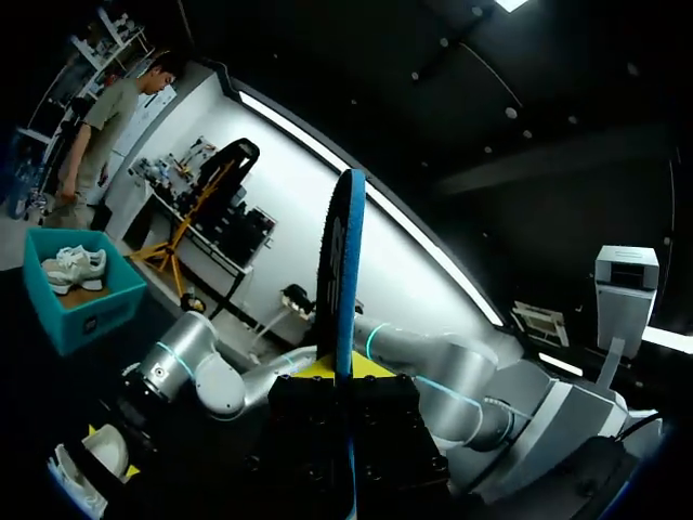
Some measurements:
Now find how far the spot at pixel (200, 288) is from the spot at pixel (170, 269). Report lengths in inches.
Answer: It comes to 21.7 inches.
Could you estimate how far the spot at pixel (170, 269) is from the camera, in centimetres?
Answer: Depth: 236.2 centimetres.
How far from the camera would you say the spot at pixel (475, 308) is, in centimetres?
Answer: It's roughly 384.4 centimetres from the lens.
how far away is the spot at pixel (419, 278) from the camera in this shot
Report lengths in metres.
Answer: 3.483 metres, roughly.
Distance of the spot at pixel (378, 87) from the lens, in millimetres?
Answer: The spot at pixel (378, 87) sits about 2050 millimetres away.
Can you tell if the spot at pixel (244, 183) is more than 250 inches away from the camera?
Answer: No
